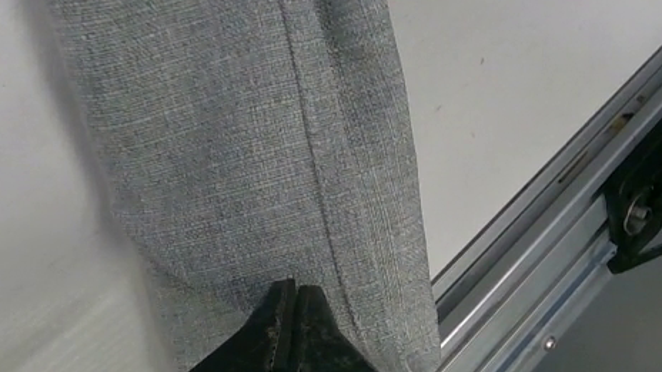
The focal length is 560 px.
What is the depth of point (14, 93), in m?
0.141
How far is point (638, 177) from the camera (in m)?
0.342
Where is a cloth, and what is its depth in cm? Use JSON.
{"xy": [219, 9], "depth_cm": 15.2}
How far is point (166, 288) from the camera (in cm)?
17.6
